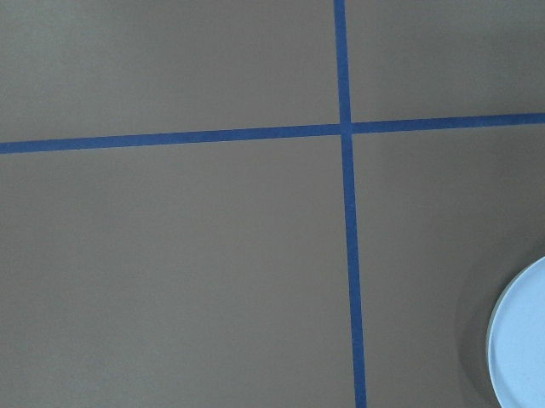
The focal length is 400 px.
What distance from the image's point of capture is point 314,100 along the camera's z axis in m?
0.355

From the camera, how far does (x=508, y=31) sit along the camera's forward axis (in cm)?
35.4

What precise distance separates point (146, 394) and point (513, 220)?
0.363 meters

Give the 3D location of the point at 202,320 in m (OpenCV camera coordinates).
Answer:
(-0.063, 0.103, 0.353)

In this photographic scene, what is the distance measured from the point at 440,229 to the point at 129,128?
0.293 m

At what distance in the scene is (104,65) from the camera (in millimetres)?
357

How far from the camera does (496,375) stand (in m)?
0.344

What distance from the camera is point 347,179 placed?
1.160 feet

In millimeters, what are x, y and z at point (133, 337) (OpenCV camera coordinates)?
(-125, 119, 354)

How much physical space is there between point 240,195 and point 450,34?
9.37 inches

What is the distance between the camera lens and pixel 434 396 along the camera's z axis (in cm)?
35.0

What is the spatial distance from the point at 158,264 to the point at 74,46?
0.698 feet

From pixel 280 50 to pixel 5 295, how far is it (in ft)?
1.091

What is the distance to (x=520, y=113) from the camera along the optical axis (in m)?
0.353

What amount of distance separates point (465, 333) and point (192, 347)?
0.243m

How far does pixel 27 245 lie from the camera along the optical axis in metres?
0.356

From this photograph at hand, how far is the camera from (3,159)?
357 mm

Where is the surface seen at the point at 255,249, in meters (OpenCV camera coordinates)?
(-0.015, 0.039, 0.353)
